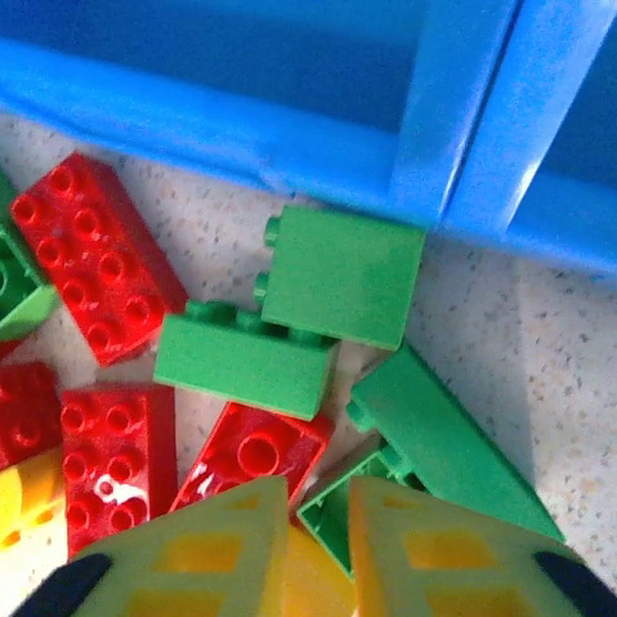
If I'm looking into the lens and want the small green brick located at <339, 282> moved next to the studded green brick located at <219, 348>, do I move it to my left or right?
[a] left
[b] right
b

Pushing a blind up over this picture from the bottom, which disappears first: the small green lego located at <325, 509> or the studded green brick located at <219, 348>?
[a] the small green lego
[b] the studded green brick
a

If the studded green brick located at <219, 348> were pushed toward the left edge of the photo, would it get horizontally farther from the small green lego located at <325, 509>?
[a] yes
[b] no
a

